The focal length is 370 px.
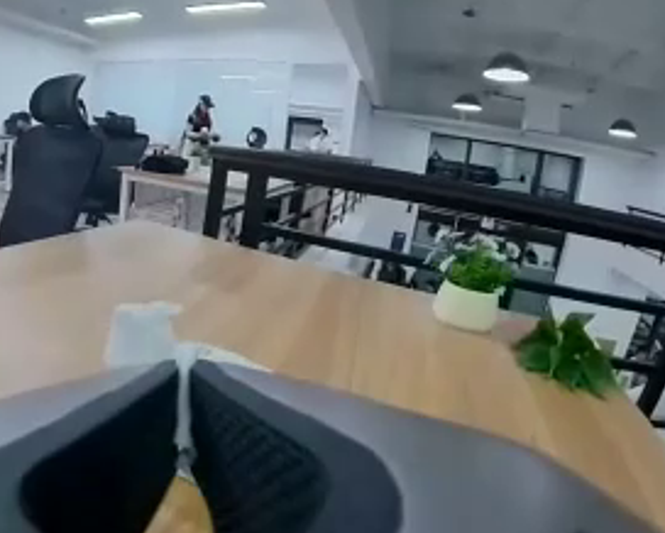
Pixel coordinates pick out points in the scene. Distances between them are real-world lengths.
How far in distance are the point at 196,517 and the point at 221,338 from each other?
0.979ft

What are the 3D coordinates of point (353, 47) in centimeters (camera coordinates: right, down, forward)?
(34.6, -222.8, 356.1)

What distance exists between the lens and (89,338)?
43.2 centimetres

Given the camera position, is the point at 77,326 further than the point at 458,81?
No

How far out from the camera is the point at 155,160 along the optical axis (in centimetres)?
211.3

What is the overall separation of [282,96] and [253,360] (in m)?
5.40

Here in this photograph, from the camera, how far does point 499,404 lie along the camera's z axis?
1.805ft

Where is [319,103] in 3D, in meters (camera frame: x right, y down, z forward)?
(-0.097, -2.430, 5.374)

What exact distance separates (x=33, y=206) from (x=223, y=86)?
4.94 meters

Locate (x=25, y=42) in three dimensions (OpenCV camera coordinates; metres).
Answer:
(-4.828, -3.623, 3.849)

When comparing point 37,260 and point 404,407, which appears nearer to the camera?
point 404,407

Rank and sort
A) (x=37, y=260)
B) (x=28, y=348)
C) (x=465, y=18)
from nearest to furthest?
(x=28, y=348) < (x=37, y=260) < (x=465, y=18)

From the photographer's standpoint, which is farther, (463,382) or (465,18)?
(465,18)

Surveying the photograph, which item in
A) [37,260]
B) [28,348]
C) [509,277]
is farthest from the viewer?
[509,277]

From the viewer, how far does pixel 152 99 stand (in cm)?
500.0

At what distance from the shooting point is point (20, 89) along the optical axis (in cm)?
405.5

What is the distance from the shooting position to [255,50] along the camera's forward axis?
5.01 meters

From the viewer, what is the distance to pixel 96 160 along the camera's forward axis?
2.839ft

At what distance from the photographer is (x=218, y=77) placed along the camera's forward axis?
5031 millimetres

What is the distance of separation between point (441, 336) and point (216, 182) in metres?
0.84

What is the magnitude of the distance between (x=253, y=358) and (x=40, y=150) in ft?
3.54

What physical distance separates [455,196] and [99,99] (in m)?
6.26

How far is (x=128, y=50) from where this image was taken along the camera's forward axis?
15.718 ft
